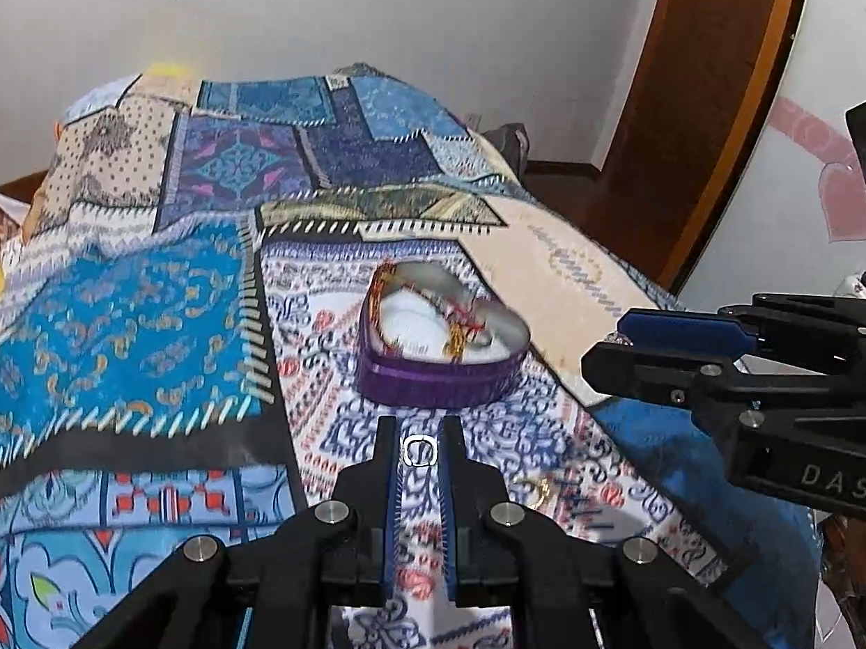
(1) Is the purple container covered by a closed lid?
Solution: No, the container is open.
(2) Give the depth of the wooden door @ x=701, y=83 relative to the camera. Report lengths in centimeters.
Solution: Approx. 136 cm.
(3) 5 cm of clearance, enough for the purple heart-shaped tin @ x=433, y=386? (Y/N)
Solution: N.
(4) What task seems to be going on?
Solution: Sorting small jewelry with grippers
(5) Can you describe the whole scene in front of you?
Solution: A patchwork-patterned cloth, mostly blue, covers the surface in front of me, and a purple heart-shaped container holding jewelry sits on it. Black gripper fingers are holding a small ring in the foreground, with another black gripper at the right. Pale walls and a dark brown wooden door are in the background.
